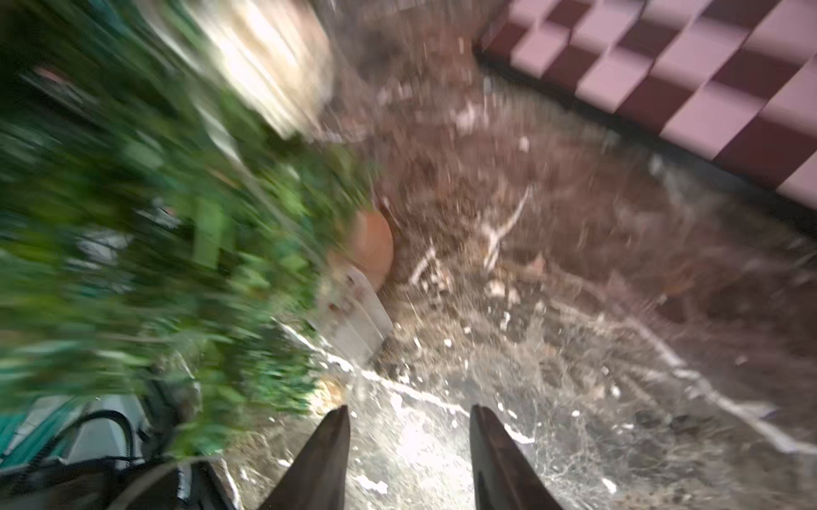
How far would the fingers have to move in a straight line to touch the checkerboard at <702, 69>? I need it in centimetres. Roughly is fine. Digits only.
26
